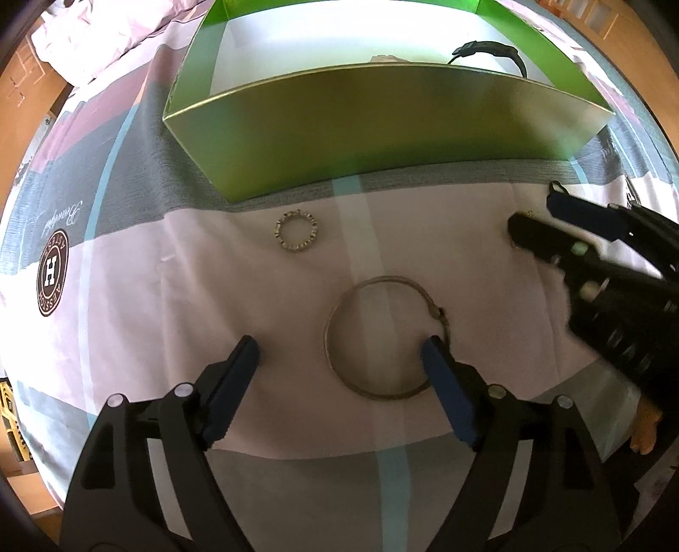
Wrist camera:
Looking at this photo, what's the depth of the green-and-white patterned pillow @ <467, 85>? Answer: not visible
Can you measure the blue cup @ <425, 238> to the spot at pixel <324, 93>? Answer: not in frame
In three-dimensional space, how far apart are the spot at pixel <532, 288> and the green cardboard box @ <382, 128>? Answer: about 0.121 meters
